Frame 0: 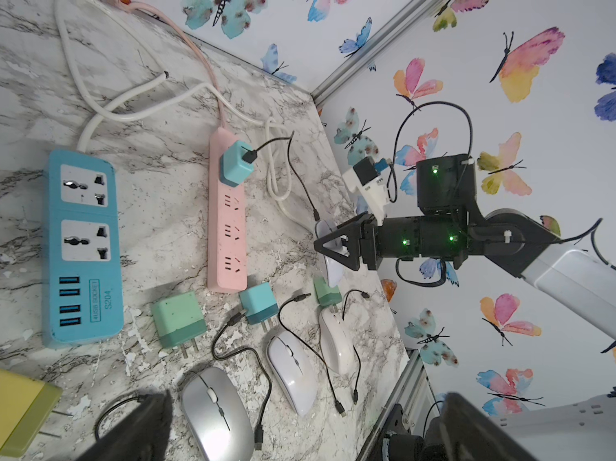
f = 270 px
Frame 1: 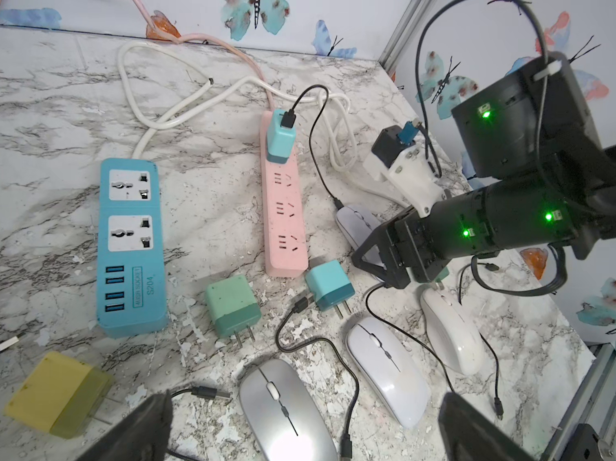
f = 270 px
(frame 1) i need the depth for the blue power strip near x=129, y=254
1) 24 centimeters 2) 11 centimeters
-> 1
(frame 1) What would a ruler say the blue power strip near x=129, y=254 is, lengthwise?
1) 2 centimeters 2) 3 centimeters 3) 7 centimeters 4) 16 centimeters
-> 4
